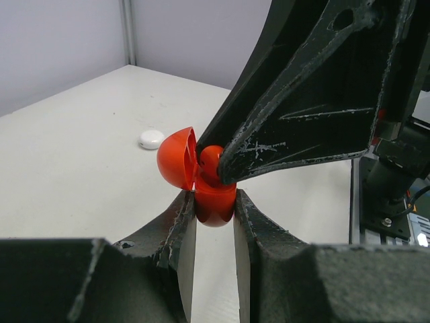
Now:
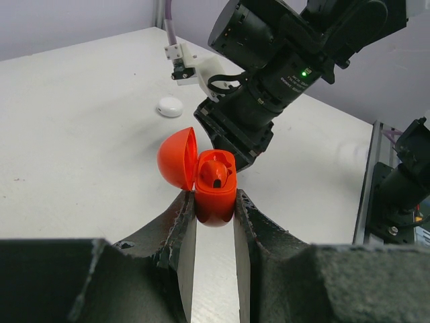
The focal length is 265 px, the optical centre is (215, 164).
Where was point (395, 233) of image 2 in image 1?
[389, 224]
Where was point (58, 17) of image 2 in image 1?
[34, 73]
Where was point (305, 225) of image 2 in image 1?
[299, 232]
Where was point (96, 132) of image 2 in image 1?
[82, 175]
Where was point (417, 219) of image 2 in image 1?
[409, 205]
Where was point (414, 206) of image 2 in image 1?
[403, 194]
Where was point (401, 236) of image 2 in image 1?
[396, 226]
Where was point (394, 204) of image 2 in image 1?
[383, 195]
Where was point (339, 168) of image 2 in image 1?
[325, 169]
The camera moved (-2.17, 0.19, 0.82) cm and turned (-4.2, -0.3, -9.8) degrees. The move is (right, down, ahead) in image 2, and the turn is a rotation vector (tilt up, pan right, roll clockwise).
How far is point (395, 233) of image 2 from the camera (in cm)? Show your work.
In image 1: (389, 224)
Lens distortion: small
Without the rotation = (389, 224) rotated by (4.2, 0.3, 9.8) degrees = (377, 232)
Disparity in x = 377 - 395 = -18 px
Pixels from centre = 377 - 215 = 162 px
Depth = (focal length · move right - pixels from centre · move ahead) / disparity = (265 · (-2.17) - 162 · 0.82) / (-18) = (-575.05 - 132.84) / (-18) = -707.89 / (-18) = 39.3 cm
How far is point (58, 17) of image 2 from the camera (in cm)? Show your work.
In image 1: (34, 73)
Lens distortion: small
Without the rotation = (34, 73) rotated by (4.2, 0.3, 9.8) degrees = (50, 20)
Disparity in x = 50 - 58 = -8 px, too small to triangulate
Depth by eye ≈ 58.4 cm
